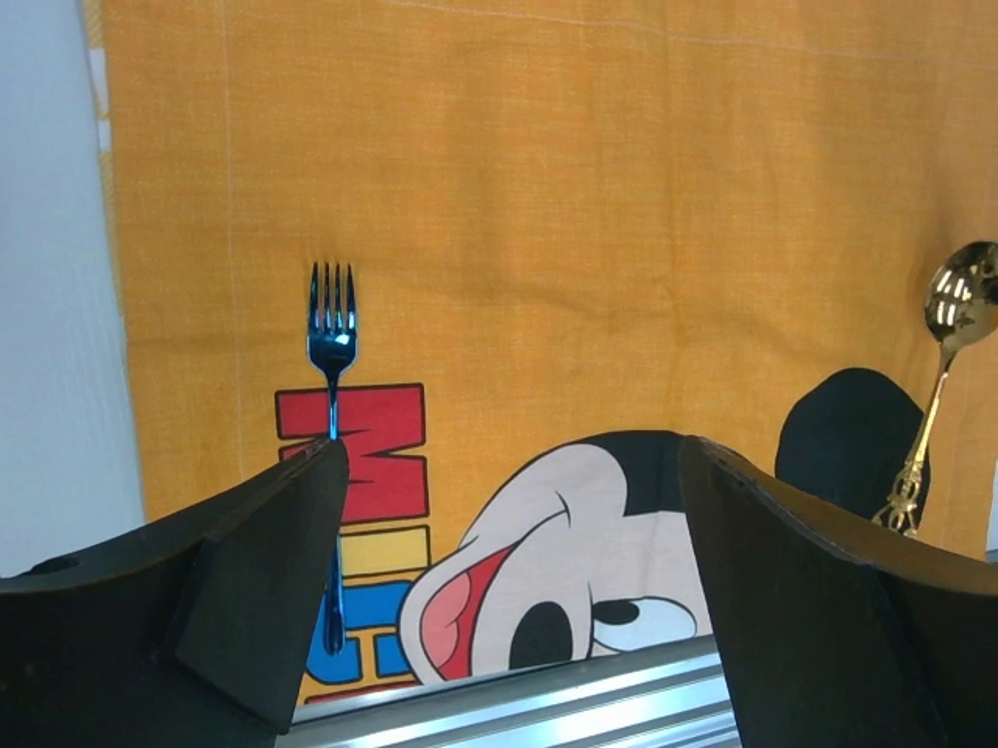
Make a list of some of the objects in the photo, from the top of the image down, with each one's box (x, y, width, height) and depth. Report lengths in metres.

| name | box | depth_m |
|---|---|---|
| orange cartoon cloth | [101, 0, 897, 700] | 0.330 |
| gold spoon | [873, 242, 125, 296] | 0.375 |
| blue metal fork | [307, 263, 50, 391] | 0.303 |

